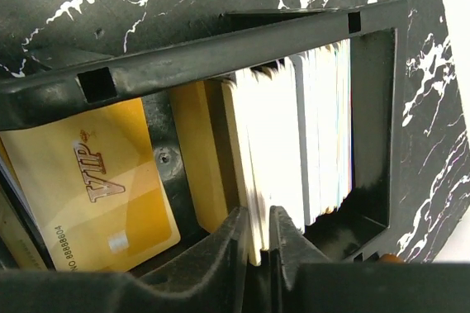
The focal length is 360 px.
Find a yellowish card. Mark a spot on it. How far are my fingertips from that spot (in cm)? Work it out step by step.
Where the fingertips would meet: at (256, 213), depth ≈ 14.9 cm
Yellowish card: at (81, 158), depth ≈ 14.1 cm
Ahead = object depth − fingertip depth = 14.1 − 14.9 = -0.8 cm
Right of the fingertips ≈ -6.9 cm
Down from the fingertips ≈ -2.2 cm
Distance = √(ahead² + right² + down²) = √((-0.8)² + (-6.9)² + (-2.2)²) = 7.3 cm
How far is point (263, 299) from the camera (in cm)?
16.2
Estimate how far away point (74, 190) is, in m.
0.14
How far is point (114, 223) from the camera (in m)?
0.16
